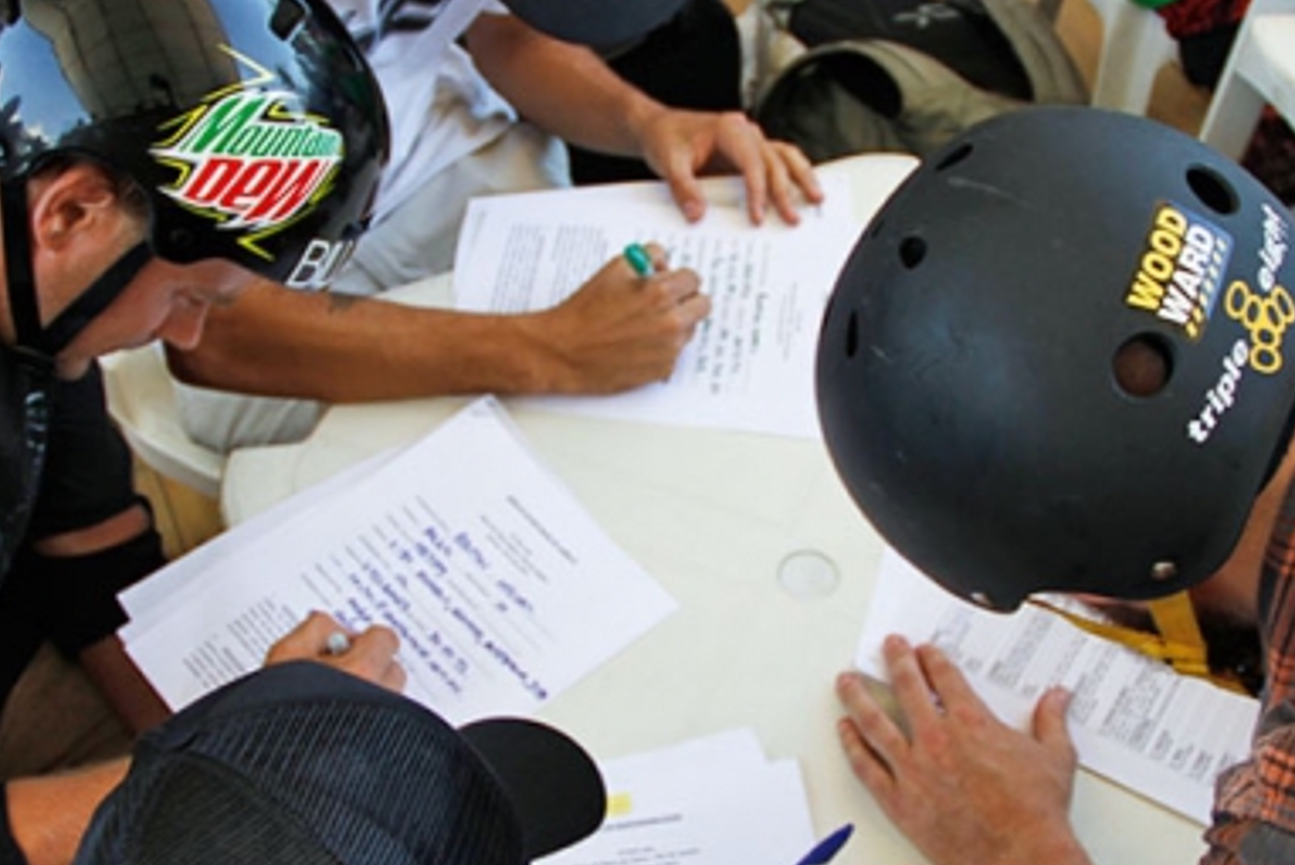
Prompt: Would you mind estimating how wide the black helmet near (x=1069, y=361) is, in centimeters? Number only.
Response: 24.2

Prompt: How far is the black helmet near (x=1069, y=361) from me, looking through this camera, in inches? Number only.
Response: 36.0

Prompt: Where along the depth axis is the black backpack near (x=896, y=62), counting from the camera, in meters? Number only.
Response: 1.885

